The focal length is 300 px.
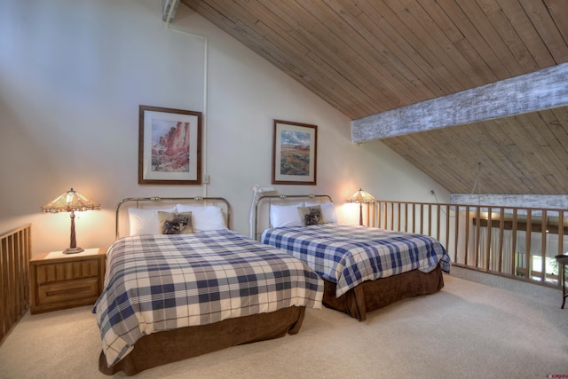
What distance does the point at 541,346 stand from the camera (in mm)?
2326

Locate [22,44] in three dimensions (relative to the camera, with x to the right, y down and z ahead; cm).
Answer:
(-277, -153, 319)

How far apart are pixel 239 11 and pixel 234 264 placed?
3178 millimetres

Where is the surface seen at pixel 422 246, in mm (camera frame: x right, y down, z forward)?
(1566, 641, 3398)

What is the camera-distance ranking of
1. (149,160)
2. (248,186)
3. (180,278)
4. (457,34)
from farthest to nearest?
1. (248,186)
2. (149,160)
3. (457,34)
4. (180,278)

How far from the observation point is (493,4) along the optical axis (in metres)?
2.64

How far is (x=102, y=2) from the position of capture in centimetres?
355

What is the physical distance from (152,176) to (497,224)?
750 centimetres

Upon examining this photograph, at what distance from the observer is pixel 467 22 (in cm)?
287

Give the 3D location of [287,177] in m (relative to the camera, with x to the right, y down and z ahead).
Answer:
(0.05, -0.19, 4.83)

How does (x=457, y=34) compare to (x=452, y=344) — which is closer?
(x=452, y=344)

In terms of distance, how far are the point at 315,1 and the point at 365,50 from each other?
2.77 feet

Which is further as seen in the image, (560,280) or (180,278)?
(560,280)

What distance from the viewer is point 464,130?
182 inches

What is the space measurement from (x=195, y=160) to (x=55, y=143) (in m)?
1.53

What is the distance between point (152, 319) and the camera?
6.22 ft

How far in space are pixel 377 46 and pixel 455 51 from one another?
82 cm

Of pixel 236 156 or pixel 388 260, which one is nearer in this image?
pixel 388 260

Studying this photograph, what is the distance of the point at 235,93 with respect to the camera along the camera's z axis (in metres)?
4.40

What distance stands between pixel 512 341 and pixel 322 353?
155 centimetres

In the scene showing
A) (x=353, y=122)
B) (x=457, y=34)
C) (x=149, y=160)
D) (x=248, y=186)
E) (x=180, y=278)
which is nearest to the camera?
(x=180, y=278)

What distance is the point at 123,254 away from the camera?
2506 millimetres

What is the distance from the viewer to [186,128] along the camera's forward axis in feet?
13.2
